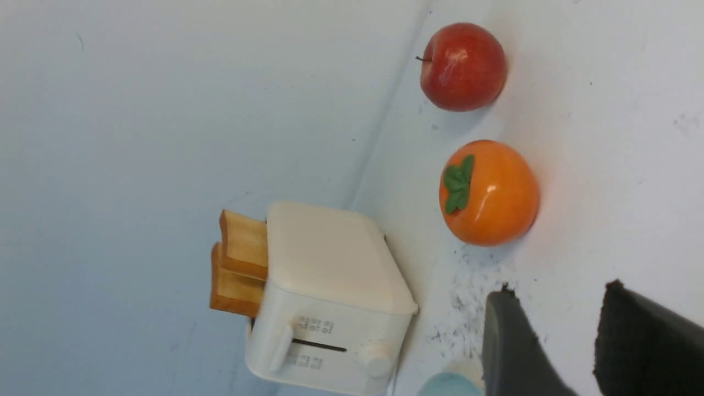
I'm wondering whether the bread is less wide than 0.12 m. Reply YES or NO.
YES
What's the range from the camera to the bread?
0.519 m
